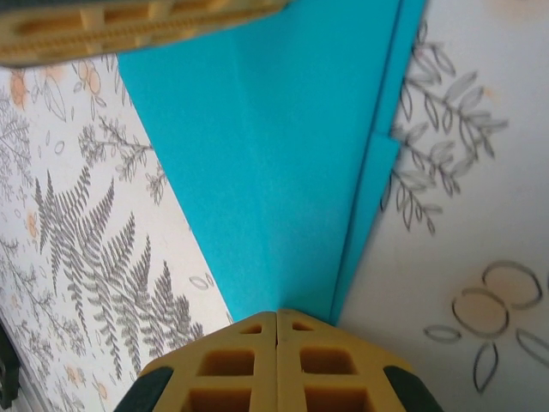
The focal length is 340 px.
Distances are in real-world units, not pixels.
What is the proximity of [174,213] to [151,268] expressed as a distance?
30 millimetres

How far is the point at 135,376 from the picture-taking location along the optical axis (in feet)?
0.513

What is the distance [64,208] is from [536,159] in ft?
0.634

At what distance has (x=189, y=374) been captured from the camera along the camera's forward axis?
62 mm

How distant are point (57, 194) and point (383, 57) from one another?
17.7cm

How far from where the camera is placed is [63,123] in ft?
0.522

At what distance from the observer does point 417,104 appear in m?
0.065

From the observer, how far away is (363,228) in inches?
2.99

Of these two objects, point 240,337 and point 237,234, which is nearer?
point 240,337

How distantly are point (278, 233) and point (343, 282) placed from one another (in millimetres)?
21

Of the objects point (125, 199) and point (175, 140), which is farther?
point (125, 199)

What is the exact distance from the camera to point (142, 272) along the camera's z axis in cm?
13.7

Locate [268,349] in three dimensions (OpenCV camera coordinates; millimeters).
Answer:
(-1, 30, 71)

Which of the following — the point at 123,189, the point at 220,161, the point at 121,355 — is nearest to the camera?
the point at 220,161

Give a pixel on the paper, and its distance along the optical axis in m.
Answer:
[274,172], 0.087 m

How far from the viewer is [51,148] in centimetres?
17.3

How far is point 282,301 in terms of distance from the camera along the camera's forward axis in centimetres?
9.4

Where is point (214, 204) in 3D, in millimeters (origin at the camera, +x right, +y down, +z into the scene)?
(-19, 0, 104)
